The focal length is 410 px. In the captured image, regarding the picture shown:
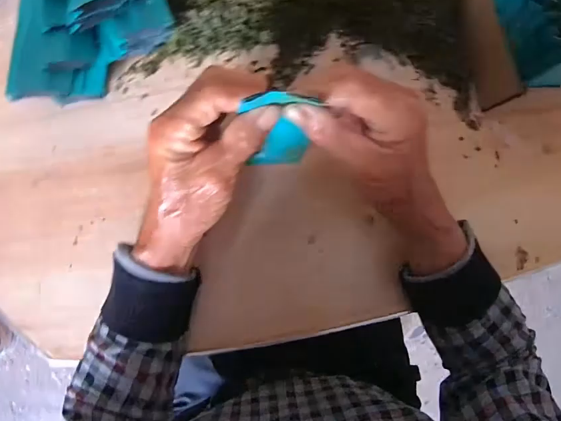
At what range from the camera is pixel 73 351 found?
0.356 m

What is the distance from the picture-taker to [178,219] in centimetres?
28.0

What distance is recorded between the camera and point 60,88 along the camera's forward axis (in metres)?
0.328

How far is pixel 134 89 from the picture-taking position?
36.4 cm

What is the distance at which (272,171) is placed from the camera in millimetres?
391

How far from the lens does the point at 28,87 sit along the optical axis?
313 millimetres

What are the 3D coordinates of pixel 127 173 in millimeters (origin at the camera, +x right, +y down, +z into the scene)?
(-141, -32, 361)

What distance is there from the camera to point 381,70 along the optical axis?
0.386 meters

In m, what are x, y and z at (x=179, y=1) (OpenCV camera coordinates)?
(-0.096, -0.196, 0.344)

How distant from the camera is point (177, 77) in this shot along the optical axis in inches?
14.47

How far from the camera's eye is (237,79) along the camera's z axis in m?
0.263

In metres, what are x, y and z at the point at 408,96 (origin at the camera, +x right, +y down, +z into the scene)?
(0.085, -0.074, 0.255)
